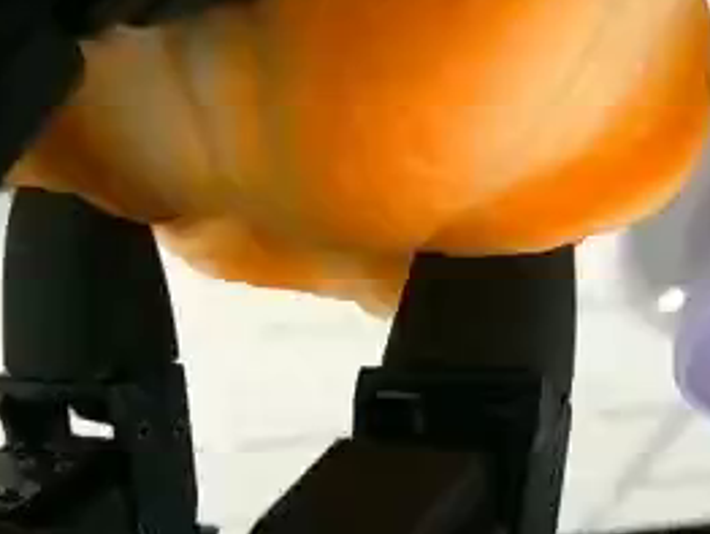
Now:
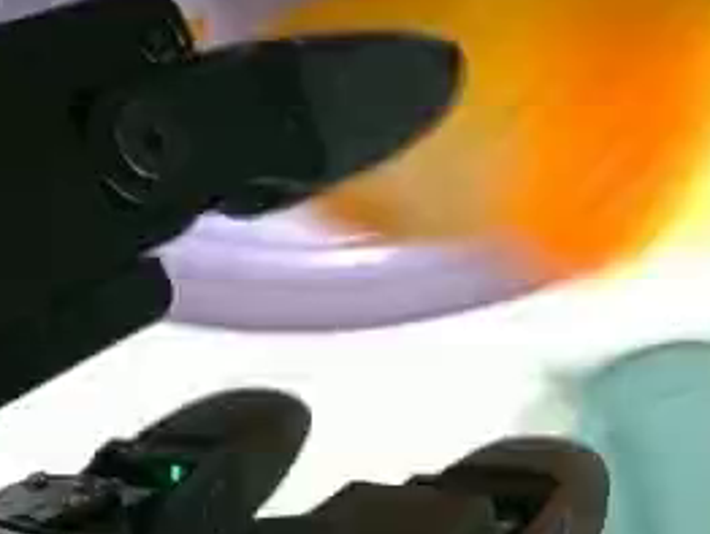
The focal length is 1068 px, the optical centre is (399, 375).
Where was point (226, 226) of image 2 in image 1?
out of view
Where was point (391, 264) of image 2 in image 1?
out of view
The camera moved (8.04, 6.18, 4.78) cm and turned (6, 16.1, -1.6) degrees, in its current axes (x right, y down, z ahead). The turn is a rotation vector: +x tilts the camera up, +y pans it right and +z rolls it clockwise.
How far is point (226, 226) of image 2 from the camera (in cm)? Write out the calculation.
Match in image 1: out of view, so can't triangulate
Depth by eye ≈ 25.7 cm
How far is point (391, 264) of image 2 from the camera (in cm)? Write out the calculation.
Match in image 1: out of view, so can't triangulate
Depth by eye ≈ 28.2 cm
